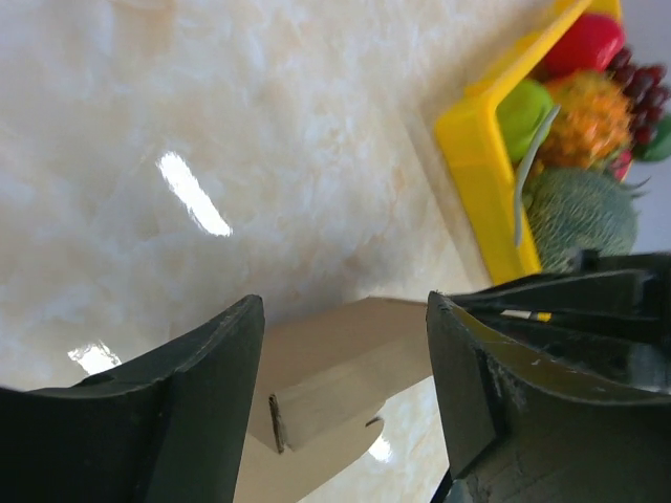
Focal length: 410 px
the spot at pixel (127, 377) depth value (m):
0.076
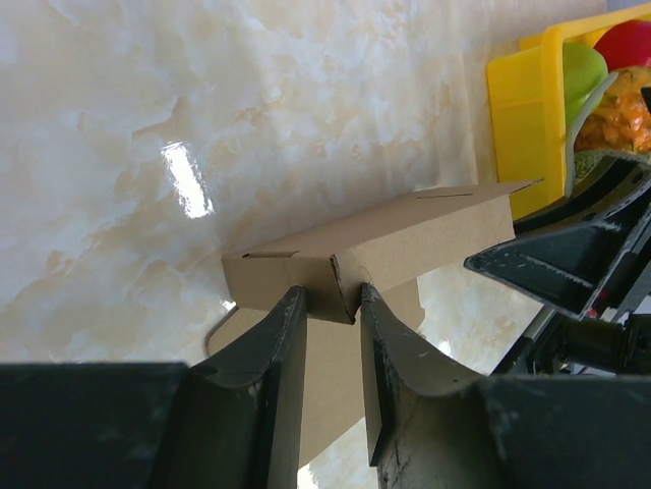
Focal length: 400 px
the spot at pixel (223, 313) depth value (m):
0.195
